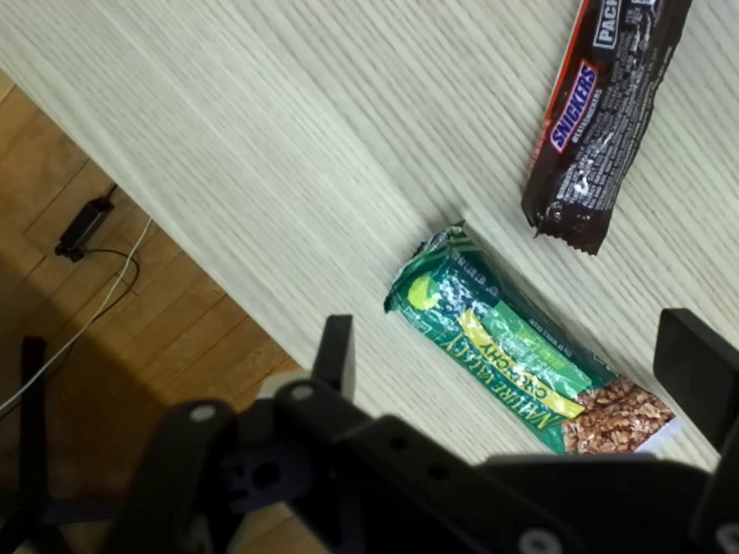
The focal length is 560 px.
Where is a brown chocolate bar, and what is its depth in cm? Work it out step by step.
Position in the image: (598, 131)
Edges: (550, 98), (647, 129)
Size in pixels = sqrt((647 - 550)^2 + (129 - 98)^2) = 102 px
Real size ≈ 3.6 cm
Depth = focal length * real size / size in pixels = 560 * 3.6 / 102 = 19.8 cm
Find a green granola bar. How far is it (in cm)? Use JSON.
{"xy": [518, 350], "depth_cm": 23.1}
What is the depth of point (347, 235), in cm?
24.8
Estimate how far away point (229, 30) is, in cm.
22.4
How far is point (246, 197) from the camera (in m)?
0.247
